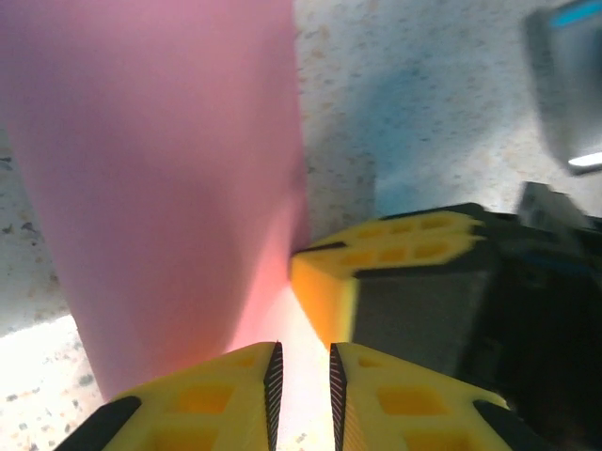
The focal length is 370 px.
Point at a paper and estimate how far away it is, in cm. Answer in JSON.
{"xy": [169, 187], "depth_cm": 10.6}
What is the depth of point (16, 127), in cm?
8.2
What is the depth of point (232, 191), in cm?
11.9
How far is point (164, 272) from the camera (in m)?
0.11
